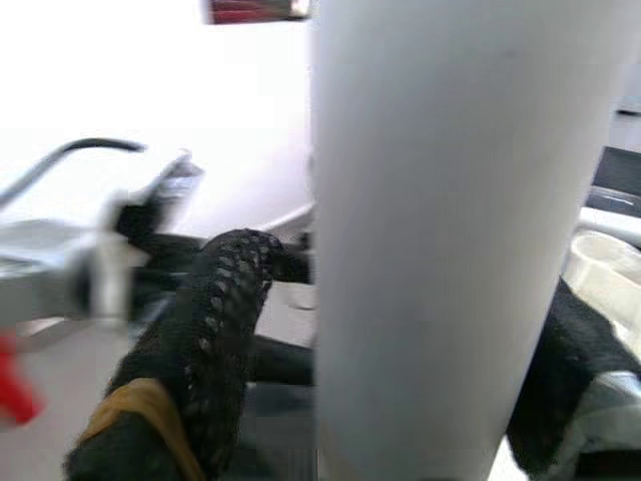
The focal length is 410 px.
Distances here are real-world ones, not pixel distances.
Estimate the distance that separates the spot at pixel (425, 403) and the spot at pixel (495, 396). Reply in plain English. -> As the crow flies, the spot at pixel (425, 403) to the spot at pixel (495, 396) is 1.0 centimetres.
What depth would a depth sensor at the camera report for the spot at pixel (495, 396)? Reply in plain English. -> The camera is separated from the spot at pixel (495, 396) by 5.9 centimetres.
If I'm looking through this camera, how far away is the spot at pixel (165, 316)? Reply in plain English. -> In this image, the depth of the spot at pixel (165, 316) is roughly 6.5 centimetres.
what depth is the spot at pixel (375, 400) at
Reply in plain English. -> From the lens, the spot at pixel (375, 400) is about 6.1 centimetres away.
